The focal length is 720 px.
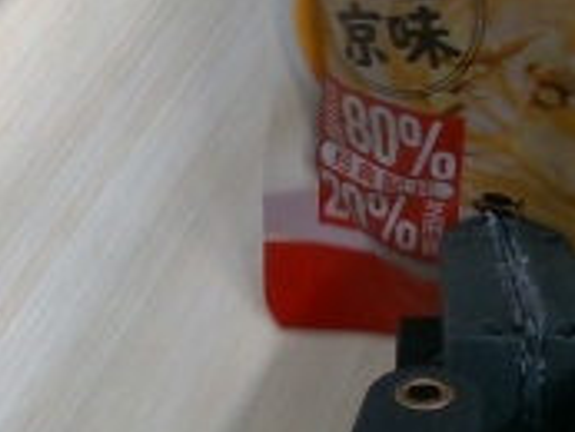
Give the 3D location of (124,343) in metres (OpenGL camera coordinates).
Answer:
(-0.027, -0.022, -0.131)

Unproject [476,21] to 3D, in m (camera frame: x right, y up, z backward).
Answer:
(0.026, 0.027, -0.096)

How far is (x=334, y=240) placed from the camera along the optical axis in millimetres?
125

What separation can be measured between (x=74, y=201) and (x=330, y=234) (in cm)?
4.9

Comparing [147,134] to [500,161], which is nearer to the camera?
[500,161]

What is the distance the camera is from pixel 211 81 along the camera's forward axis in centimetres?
15.2

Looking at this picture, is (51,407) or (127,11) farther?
(127,11)

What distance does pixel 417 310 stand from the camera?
11.7cm

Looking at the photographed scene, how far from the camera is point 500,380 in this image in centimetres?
7.3

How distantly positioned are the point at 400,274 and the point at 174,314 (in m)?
0.042

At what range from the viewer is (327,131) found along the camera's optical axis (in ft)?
0.379

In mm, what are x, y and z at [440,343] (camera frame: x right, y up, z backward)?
(18, -15, -85)

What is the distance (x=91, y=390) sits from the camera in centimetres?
12.8

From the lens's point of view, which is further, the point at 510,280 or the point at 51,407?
the point at 51,407

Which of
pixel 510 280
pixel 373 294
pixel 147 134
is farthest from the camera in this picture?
pixel 147 134

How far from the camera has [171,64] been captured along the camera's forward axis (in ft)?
0.502

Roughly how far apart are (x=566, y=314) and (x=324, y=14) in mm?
56

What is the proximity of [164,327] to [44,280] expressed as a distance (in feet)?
0.073

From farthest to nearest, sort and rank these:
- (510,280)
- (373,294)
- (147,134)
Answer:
(147,134) > (373,294) > (510,280)

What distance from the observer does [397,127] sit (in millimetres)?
110

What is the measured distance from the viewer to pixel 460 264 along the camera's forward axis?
0.286 feet

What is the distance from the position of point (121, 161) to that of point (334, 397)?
0.196 feet

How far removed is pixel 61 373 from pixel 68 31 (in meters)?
0.069
